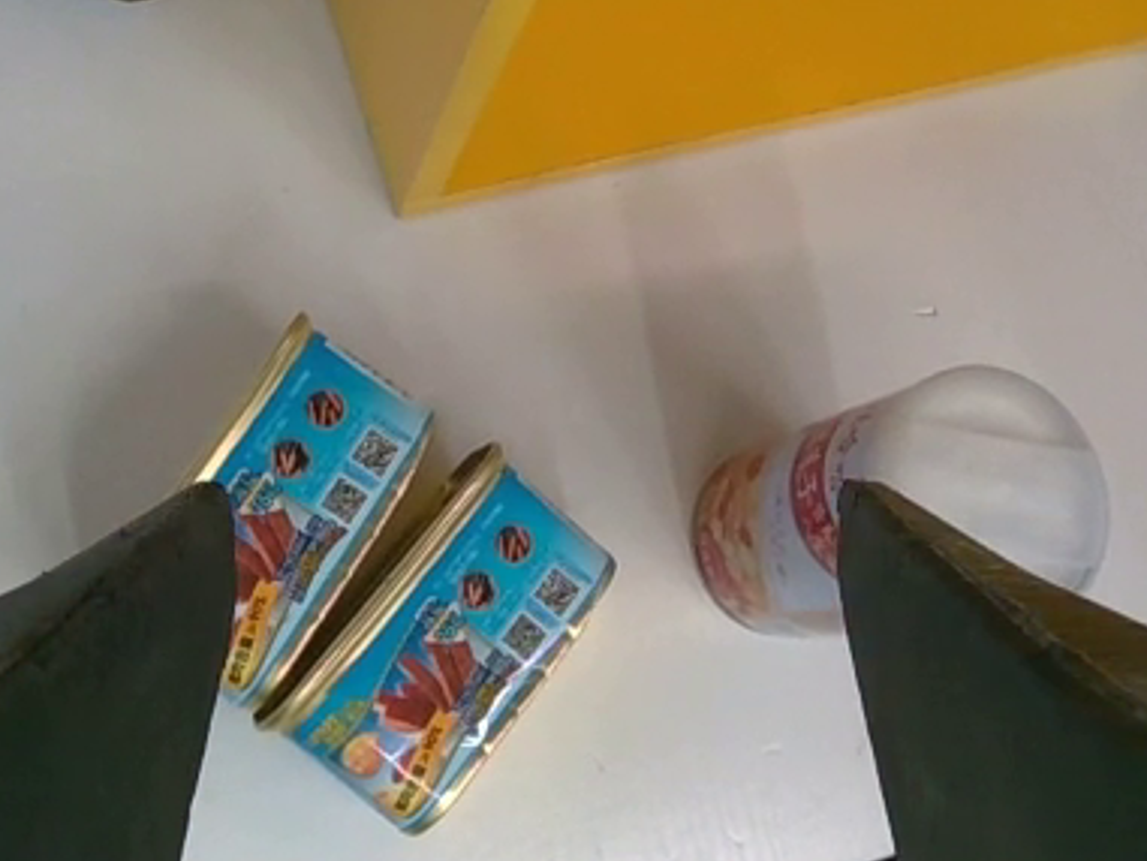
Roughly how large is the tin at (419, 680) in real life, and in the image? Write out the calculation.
Real size ≈ 9.1 cm
Opposite edges: (339, 779), (558, 511)
Size in the image = √((558 − 339)² + (779 − 511)²) = 346 px
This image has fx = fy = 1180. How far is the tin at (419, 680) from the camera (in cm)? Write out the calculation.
Depth = focal length × real size / size in the image = 1180 × 9.1 / 346 = 31.0 cm
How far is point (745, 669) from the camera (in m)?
0.385
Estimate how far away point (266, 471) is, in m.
0.306
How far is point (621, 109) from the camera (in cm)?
41.1
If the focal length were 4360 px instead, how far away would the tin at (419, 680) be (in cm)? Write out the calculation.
Depth = focal length × real size / size in the image = 4360 × 9.1 / 346 = 114.7 cm
